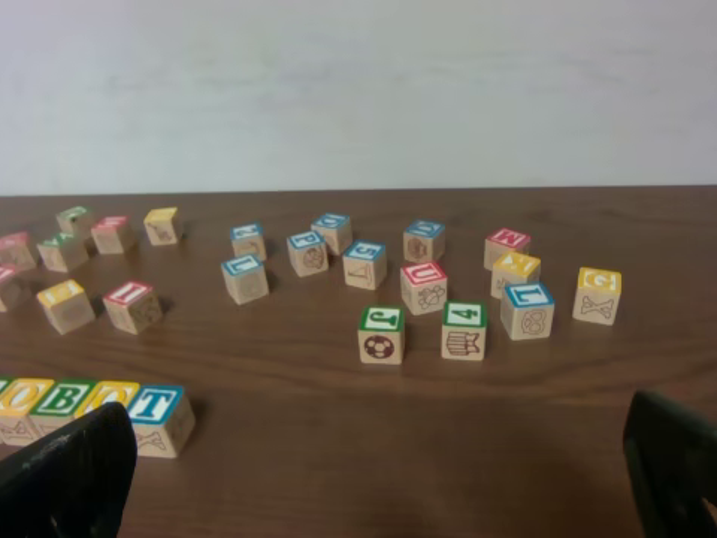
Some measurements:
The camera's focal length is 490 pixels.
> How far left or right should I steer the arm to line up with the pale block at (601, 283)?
About 6.9 inches right, I think.
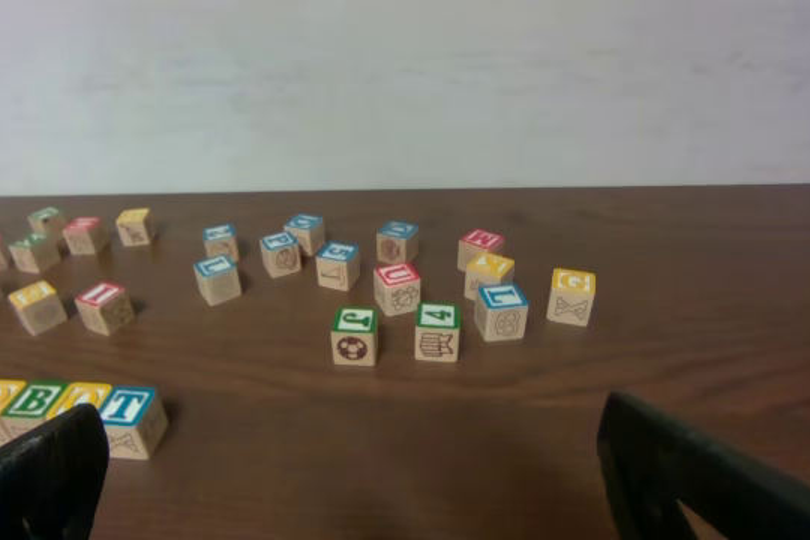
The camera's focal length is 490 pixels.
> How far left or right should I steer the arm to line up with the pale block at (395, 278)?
About 1.6 inches right, I think.
